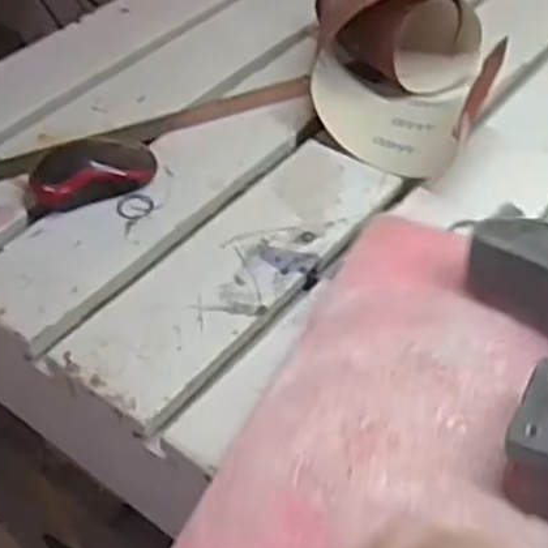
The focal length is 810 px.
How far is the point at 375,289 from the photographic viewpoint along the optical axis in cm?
53.4

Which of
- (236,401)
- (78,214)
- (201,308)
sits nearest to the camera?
(236,401)

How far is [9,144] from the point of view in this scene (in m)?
0.675

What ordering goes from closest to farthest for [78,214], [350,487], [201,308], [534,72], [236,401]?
1. [350,487]
2. [236,401]
3. [201,308]
4. [78,214]
5. [534,72]

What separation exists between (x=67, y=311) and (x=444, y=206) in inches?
11.00

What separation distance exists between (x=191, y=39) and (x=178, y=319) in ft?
1.161

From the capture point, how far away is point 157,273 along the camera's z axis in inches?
22.25

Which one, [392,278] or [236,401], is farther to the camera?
[392,278]

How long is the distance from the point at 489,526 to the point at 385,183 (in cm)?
29.0

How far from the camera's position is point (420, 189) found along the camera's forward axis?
2.020 feet

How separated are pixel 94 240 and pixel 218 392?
0.160m

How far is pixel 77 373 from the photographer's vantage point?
50.5 centimetres

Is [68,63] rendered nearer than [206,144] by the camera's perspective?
No

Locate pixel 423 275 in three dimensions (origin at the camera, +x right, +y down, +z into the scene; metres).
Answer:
(0.099, 0.001, 0.540)

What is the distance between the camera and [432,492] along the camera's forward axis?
42.8 centimetres

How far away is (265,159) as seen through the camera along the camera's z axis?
2.140 feet

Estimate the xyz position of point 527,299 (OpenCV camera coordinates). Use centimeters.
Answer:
(15.3, 1.5, 48.8)

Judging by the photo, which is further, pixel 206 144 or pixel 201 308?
pixel 206 144

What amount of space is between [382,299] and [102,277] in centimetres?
19.2

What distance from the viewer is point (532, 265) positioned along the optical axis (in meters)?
0.480

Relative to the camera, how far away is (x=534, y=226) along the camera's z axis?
49.0cm

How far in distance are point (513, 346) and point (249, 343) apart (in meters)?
0.163

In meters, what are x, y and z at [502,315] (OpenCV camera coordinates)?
(0.143, 0.026, 0.505)
